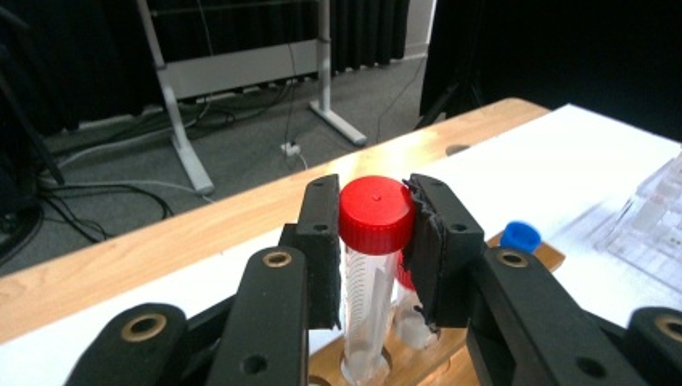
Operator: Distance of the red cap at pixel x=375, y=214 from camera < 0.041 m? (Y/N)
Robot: N
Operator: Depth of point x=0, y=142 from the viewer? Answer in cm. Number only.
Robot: 111
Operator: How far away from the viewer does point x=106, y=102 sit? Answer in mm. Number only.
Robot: 1742
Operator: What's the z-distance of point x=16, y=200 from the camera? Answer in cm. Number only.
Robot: 111
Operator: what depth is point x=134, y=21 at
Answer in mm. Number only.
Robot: 1635
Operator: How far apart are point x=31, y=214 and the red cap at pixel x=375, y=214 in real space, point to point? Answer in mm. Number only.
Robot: 1595
